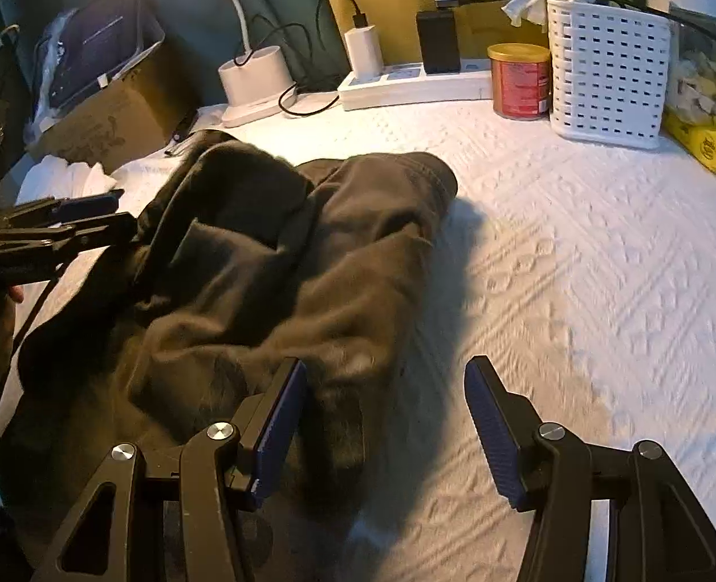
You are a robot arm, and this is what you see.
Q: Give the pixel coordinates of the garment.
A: <287, 263>
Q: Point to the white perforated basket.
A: <609, 75>
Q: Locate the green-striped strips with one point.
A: Not in frame.
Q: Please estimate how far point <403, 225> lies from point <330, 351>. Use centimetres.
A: ~7.3 cm.
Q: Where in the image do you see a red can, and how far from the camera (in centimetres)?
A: <521, 78>, 23.0 cm
